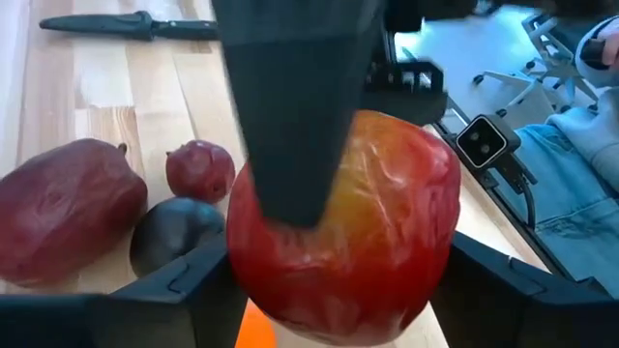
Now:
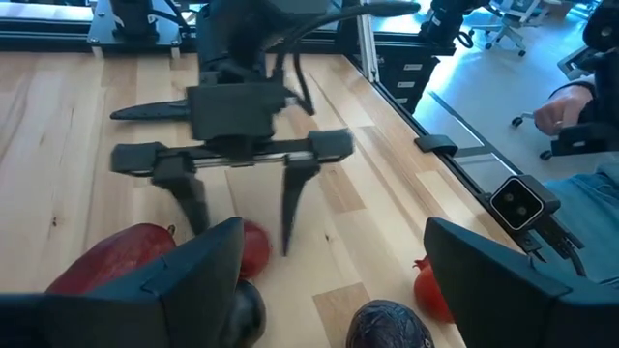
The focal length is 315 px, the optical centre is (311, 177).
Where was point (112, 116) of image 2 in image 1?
[43, 25]
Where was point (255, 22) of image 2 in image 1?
moved
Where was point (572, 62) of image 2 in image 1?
[534, 22]
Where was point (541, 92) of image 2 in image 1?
[503, 51]
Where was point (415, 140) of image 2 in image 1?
hidden
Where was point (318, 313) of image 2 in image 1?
hidden
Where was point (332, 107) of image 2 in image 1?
hidden
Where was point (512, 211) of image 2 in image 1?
[476, 149]
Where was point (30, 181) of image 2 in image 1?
out of view
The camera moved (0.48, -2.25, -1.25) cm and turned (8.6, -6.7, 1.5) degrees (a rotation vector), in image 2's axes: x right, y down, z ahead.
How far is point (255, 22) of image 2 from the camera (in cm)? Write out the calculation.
In image 1: it moved, so can't triangulate
Depth ≈ 20.4 cm
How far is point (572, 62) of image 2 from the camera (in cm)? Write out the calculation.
In image 1: (534, 22)
Lens distortion: small
Corrected for the turn = (534, 22) rotated by (-8.6, 6.7, -1.5) degrees = (573, 60)
Disparity in y = 60 − 62 = -2 px, too small to triangulate
Depth ≈ 197.9 cm
